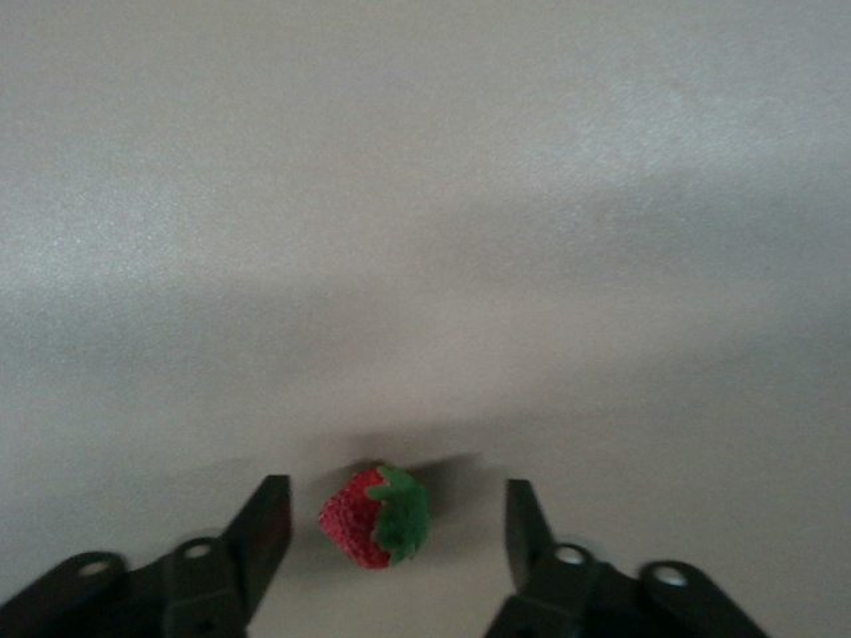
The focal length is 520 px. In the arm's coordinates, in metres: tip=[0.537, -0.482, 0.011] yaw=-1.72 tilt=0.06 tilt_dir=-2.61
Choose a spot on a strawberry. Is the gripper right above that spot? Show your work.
Strawberry: pixel (376, 516)
Where the gripper would land: (397, 519)
Error right in the image ≈ -0.006 m
Error up in the image ≈ 0.005 m
Image right, in the arm's axes = (cos(yaw), sin(yaw)) = (cos(-1.72), sin(-1.72)) = (-0.149, -0.989)
Image up, in the arm's axes = (-sin(yaw), cos(yaw)) = (0.989, -0.149)
Move = error right · image right + error up · image up = -0.006 · (-0.149, -0.989) + 0.005 · (0.989, -0.149) = (0.006, 0.005) m
Goal = tip + move = (0.537, -0.482) + (0.006, 0.005) = (0.543, -0.477) m
Length of the move = √(0.006² + 0.005²) = 0.008 m
Lined up (within 0.02 m)? 0.008 < 0.02, so yes
